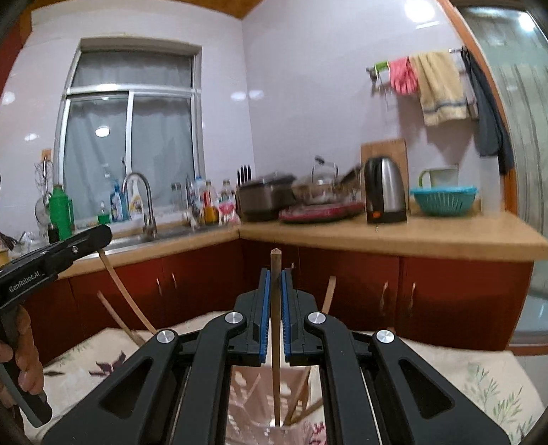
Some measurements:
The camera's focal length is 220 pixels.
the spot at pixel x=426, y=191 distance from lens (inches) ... 25
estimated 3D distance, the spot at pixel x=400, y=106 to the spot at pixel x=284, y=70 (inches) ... 37
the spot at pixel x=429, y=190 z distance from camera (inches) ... 24
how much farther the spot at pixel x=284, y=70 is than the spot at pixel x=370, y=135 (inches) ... 13
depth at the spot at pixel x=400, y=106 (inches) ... 33
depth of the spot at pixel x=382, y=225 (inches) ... 26
